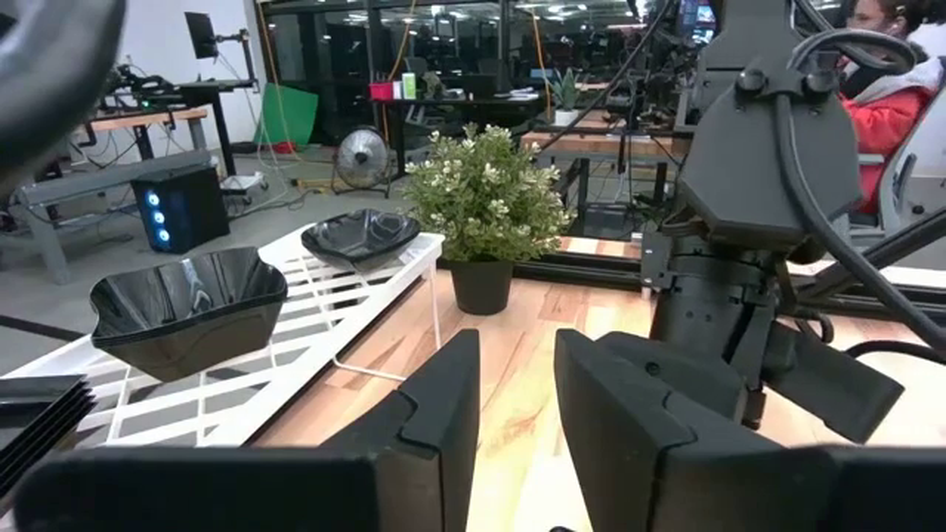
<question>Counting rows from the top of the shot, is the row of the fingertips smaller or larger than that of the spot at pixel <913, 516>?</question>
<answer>smaller</answer>
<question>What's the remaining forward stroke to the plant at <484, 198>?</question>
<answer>approx. 406 millimeters</answer>
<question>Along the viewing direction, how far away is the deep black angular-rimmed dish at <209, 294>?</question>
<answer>approx. 288 millimeters</answer>
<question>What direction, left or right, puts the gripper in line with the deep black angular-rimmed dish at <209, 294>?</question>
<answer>left</answer>
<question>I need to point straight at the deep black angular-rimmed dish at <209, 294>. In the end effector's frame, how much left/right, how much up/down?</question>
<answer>left by 172 millimeters, down by 56 millimeters</answer>
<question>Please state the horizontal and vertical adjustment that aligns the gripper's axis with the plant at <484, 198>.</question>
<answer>left by 3 millimeters, down by 46 millimeters</answer>
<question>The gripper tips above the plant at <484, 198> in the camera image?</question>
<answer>no</answer>
